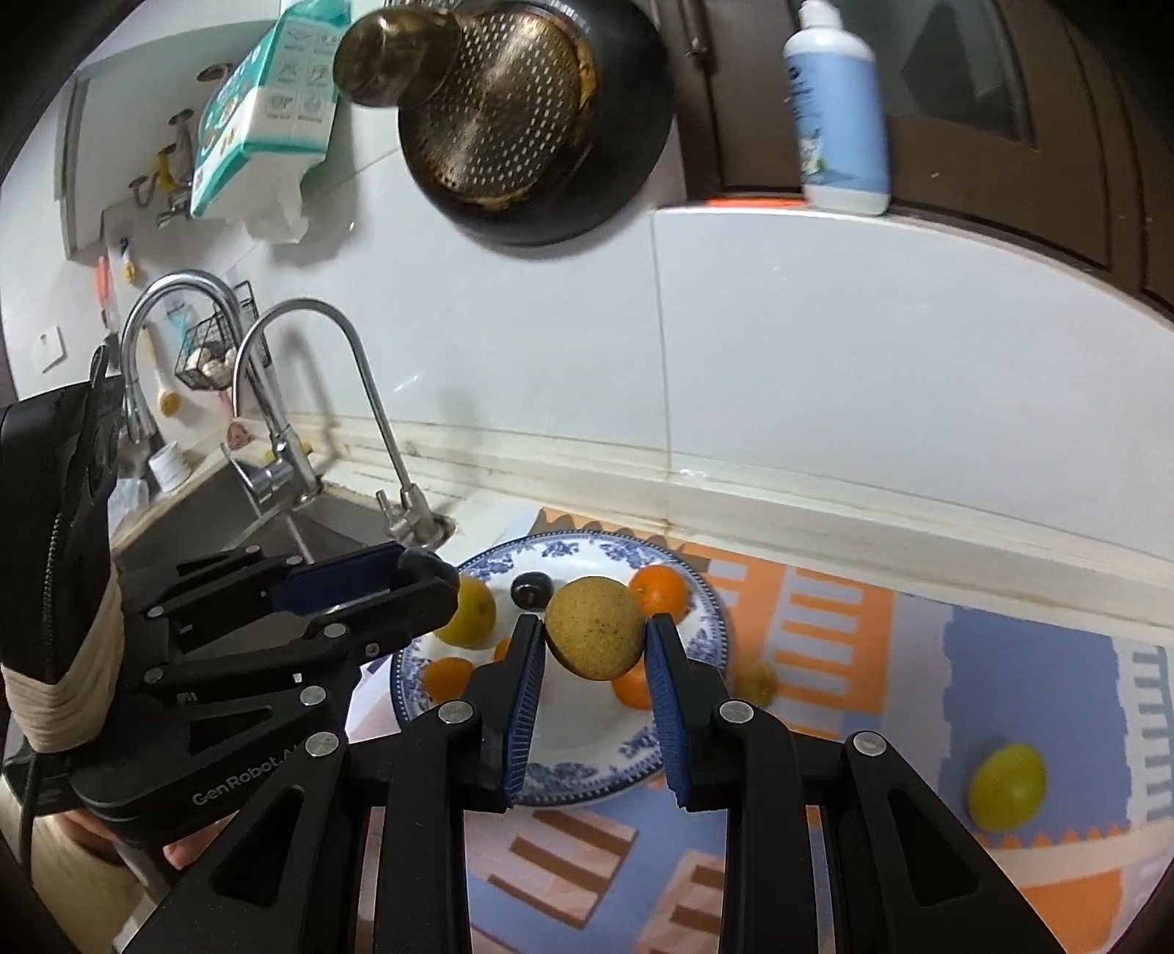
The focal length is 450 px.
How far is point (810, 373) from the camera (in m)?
0.27
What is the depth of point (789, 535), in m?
0.33
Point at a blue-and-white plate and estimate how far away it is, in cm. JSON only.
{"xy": [593, 746], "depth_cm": 22.1}
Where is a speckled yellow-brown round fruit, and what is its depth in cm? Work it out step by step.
Position in the image: (593, 617)
Edges: (594, 577), (594, 679)
Apparent span = 679 - 577 = 102 px
Real span: about 2.7 cm
Distance from the camera = focal length * real span / apparent span = 450 * 2.7 / 102 = 11.9 cm
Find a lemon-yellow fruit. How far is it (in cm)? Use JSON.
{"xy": [470, 627], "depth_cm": 27.3}
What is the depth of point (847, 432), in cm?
27.4
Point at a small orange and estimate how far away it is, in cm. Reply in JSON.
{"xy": [658, 588], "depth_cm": 27.4}
